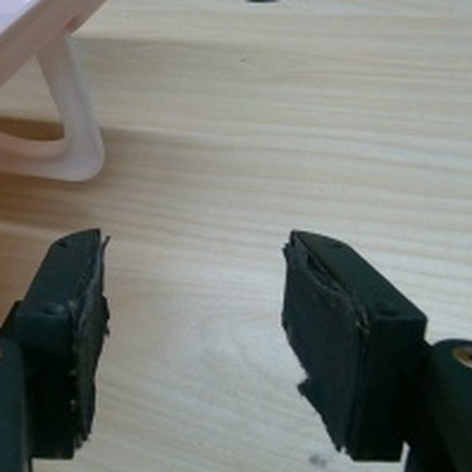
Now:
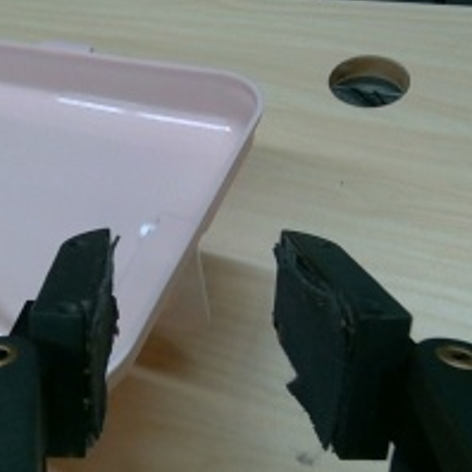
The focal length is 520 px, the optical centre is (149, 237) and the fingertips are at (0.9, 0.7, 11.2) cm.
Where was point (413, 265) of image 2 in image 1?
[311, 116]
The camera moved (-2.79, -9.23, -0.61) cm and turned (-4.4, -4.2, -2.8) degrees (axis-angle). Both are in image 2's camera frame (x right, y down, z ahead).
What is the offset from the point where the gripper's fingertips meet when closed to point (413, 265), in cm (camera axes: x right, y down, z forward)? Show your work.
Same point in image 1: (311, 116)
Lens distortion: small
Corrected for the turn = (311, 116) rotated by (4.4, 4.2, 2.8) degrees = (365, 79)
Parallax in y = 79 − 265 = -186 px
Pixels from centre = 79 − 237 = -158 px
Depth = (focal length × move down − pixels from centre × move ahead) / parallax = (520 × (-9.23) − (-158) × (-0.61)) / (-186) = (-4799.6 − 96.38) / (-186) = -4895.98 / (-186) = 26.3 cm
Right of the camera = (x − centre x) × depth / focal length = (413 − 149) × 26.3 / 520 = 13.4 cm
Down from the camera = (y − centre y) × depth / focal length = (265 − 237) × 26.3 / 520 = 1.4 cm
From the fingertips = (right, down, depth) − fingertips = (13.4, 1.4, 26.3) − (0.9, 0.7, 11.2) = (12.5, 0.7, 15.1) cm
Is that point where the fingertips would close? no
